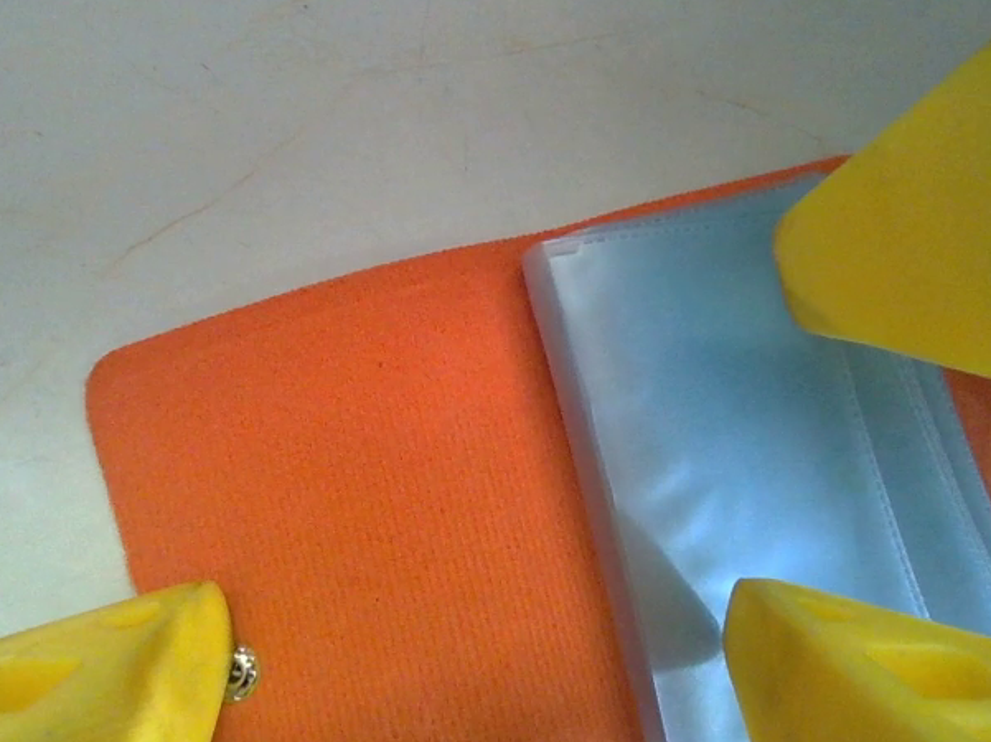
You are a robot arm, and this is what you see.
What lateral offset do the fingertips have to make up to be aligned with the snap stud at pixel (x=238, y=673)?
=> 3.5 centimetres left
